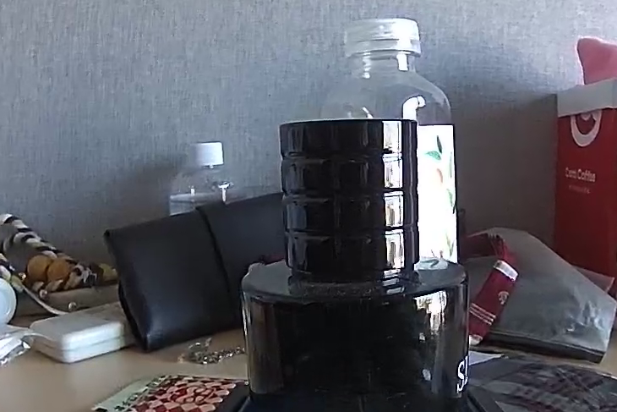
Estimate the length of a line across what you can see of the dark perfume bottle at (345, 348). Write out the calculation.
Actual span ≈ 4.5 cm
Opposite edges: (247, 348), (466, 348)
Span in the image = 466 - 247 = 219 px
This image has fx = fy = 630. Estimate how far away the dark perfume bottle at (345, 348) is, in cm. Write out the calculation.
Depth = focal length * actual span / span in the image = 630 * 4.5 / 219 = 12.9 cm
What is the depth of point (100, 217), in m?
0.47
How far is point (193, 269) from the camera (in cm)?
37.8
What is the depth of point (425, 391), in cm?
12.3
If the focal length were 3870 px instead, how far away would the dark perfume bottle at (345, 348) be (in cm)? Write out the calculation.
Depth = focal length * actual span / span in the image = 3870 * 4.5 / 219 = 79.5 cm
